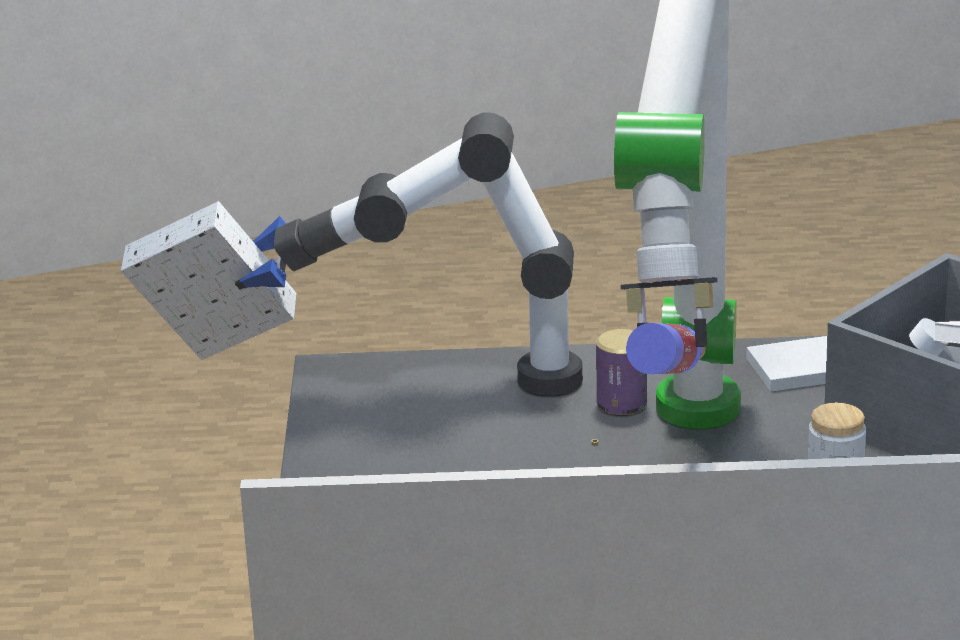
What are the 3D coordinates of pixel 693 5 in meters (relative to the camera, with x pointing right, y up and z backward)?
(0.269, 0.396, -2.868)

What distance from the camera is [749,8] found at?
5.891 m

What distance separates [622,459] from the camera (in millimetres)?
3234

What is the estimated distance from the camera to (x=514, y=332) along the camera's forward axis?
5.187m

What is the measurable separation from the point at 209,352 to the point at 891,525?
1.143 metres

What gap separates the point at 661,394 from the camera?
3.329 metres

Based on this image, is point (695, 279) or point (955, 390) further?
point (955, 390)

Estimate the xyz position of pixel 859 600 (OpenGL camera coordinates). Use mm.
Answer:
(480, -354, -2879)

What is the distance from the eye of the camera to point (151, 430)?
4836mm

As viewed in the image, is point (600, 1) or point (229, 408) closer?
point (229, 408)

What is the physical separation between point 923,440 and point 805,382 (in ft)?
0.902

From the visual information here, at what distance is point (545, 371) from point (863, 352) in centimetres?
48.8

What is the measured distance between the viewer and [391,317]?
17.307 feet

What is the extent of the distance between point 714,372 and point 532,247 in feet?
1.049

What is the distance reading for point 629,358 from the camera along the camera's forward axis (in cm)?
266.4

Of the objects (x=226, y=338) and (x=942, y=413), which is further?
(x=226, y=338)

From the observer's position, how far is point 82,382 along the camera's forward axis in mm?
5040
